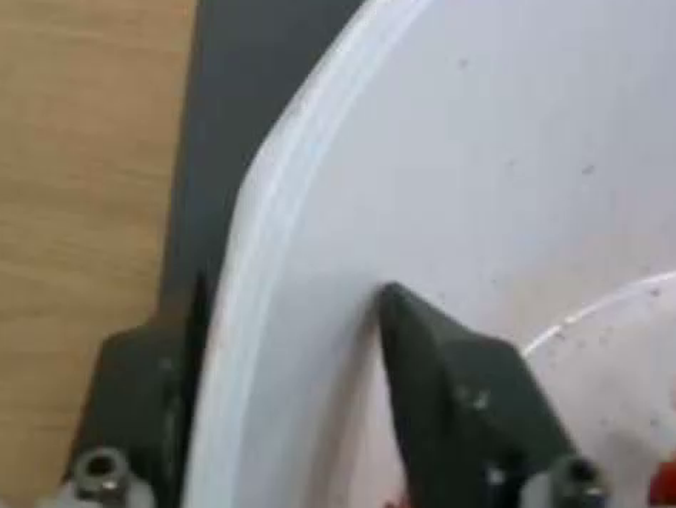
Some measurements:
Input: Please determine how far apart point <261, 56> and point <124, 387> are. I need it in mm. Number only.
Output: 190
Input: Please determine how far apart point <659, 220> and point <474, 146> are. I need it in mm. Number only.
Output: 63
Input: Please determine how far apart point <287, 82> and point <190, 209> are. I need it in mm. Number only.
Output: 62
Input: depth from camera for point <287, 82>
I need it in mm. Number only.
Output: 268
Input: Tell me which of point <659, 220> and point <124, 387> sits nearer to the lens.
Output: point <124, 387>
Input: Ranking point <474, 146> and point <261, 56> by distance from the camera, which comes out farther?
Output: point <261, 56>
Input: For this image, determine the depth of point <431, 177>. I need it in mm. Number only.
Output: 142
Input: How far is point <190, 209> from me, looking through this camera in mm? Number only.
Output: 227
